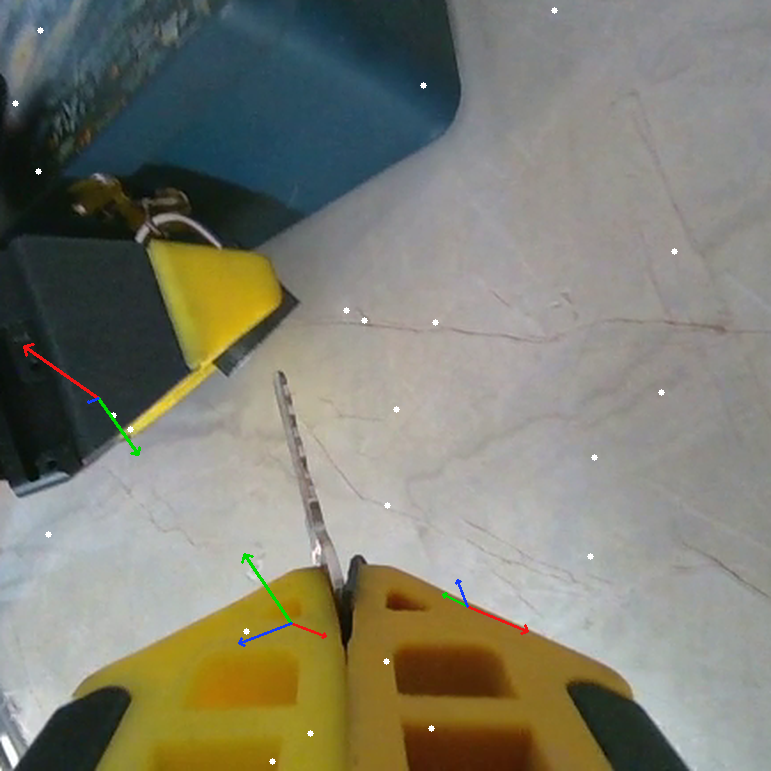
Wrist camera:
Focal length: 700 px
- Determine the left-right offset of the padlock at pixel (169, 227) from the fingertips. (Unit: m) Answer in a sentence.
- In the left-right direction, the padlock at pixel (169, 227) is displaced from the claw by 0.048 m left.
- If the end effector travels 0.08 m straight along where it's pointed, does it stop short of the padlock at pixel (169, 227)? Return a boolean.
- true
